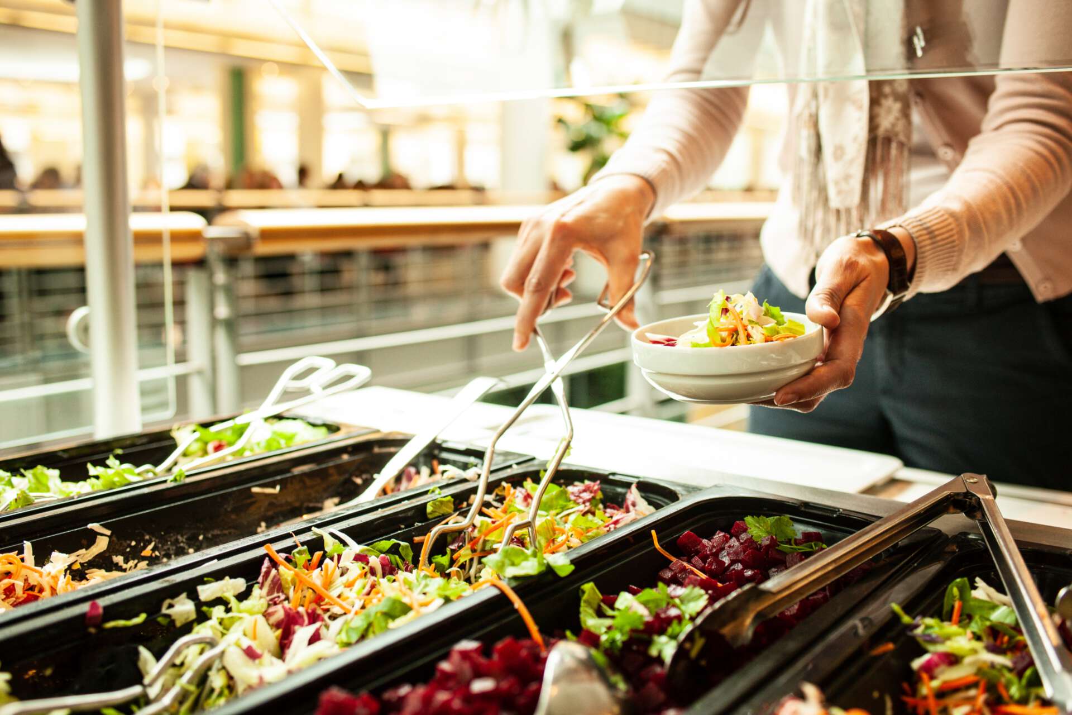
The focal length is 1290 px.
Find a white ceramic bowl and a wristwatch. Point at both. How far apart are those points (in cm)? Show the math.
White ceramic bowl: pixel (723, 362), depth ≈ 83.2 cm
Wristwatch: pixel (895, 268), depth ≈ 97.2 cm
Difference in the image plane ≈ 16.6 cm
Depth difference = 97.2 - 83.2 = 14.0 cm
Distance = √(difference in the image plane² + depth difference²) = √(16.6² + 14.0²) = 21.7 cm
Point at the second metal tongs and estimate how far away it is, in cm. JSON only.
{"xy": [525, 403], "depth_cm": 89.0}
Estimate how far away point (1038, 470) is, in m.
1.285
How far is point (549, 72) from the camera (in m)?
1.061
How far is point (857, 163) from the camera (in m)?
1.183
